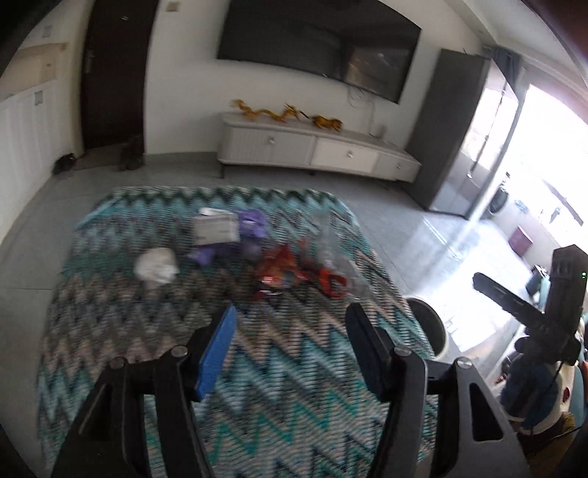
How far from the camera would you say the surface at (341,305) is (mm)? 335 millimeters
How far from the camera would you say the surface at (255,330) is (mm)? 277 millimeters
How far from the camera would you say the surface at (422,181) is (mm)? 1872 millimeters
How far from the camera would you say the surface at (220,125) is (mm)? 1417 millimeters
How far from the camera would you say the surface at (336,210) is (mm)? 530 millimeters
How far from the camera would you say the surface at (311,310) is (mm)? 318 millimeters
